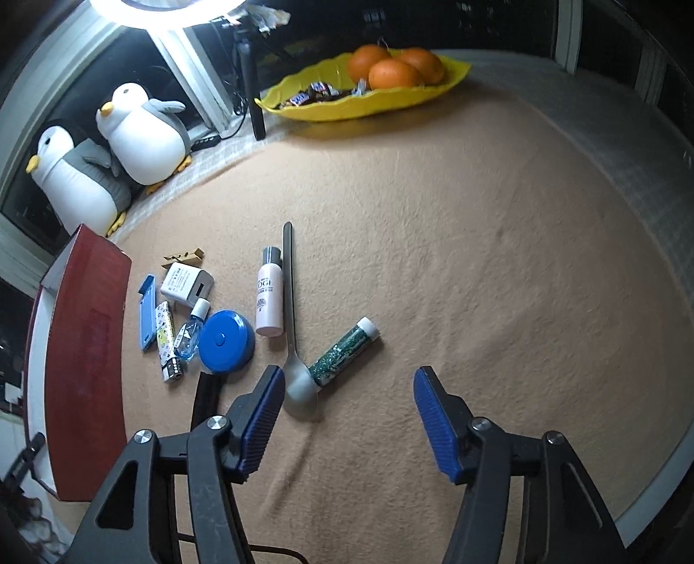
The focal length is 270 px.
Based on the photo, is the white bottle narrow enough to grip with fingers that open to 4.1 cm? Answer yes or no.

Yes

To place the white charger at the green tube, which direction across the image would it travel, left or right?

Right

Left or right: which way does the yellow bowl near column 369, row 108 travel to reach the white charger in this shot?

Left

